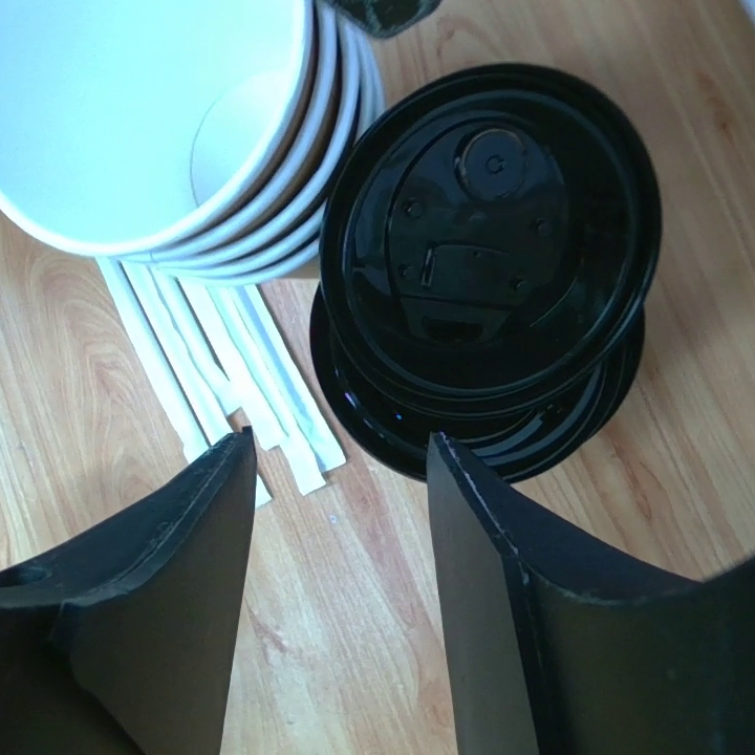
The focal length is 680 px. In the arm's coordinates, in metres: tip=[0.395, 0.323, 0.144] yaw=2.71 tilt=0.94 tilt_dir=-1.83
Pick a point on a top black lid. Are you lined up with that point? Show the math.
Top black lid: at (491, 227)
Where the gripper would land if lowered straight down: (375, 440)
Error right in the picture ~ 0.033 m
Error up in the picture ~ 0.059 m
Picture right, in the arm's axes = (cos(yaw), sin(yaw)) = (cos(2.71), sin(2.71)) = (-0.908, 0.418)
Picture up, in the arm's axes = (-sin(yaw), cos(yaw)) = (-0.418, -0.908)
Move = error right * picture right + error up * picture up = 0.033 * (-0.908, 0.418) + 0.059 * (-0.418, -0.908) = (-0.055, -0.040) m
Goal = tip + move = (0.395, 0.323) + (-0.055, -0.040) = (0.340, 0.283) m
Distance to move = sqrt((-0.055)**2 + (-0.040)**2) = 0.068 m
Lined up (within 0.02 m)? 0.068 >= 0.02, so no
